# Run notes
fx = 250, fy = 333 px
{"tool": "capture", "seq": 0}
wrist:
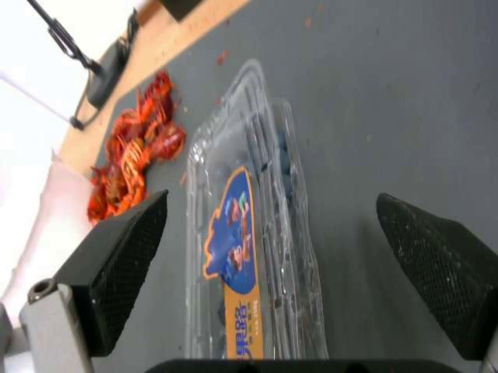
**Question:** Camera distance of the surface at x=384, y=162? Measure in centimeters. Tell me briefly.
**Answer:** About 17.1 cm from the camera.

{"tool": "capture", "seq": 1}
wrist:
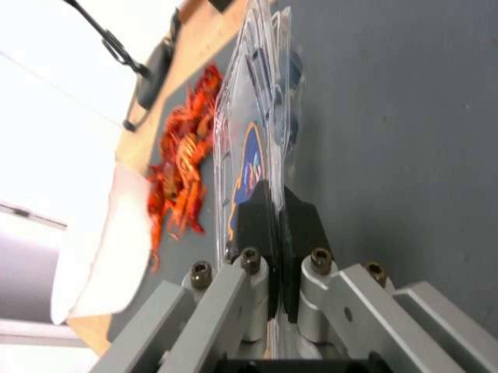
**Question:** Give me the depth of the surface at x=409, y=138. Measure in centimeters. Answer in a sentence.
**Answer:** I'd say 17.5 cm.

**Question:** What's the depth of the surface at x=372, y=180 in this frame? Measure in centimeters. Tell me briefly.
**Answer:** Estimated at 18.5 cm.

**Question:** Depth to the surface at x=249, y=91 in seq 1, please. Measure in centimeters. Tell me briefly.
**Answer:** 17.1 cm from the camera.

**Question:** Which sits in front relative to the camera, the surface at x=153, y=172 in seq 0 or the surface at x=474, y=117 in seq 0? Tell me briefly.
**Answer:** Looks like the surface at x=474, y=117 in seq 0.

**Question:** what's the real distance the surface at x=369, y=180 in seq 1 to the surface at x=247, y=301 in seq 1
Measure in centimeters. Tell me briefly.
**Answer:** roughly 14.0 cm

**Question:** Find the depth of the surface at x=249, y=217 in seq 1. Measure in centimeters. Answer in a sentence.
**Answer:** I'd say 11.4 cm.

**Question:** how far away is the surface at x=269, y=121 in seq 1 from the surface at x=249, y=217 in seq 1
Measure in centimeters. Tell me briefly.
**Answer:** About 5.9 cm.

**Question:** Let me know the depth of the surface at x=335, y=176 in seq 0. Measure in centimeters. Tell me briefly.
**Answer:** Close to 19.0 cm.

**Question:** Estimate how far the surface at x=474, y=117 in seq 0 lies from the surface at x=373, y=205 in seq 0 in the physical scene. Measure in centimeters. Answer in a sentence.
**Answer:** My estimate is 6.8 cm.

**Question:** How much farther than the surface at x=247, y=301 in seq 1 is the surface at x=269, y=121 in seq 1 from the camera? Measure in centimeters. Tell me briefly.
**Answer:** Approximately 7.0 cm.

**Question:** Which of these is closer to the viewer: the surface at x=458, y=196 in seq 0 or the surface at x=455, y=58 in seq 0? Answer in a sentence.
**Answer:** The surface at x=458, y=196 in seq 0 is the nearer one.

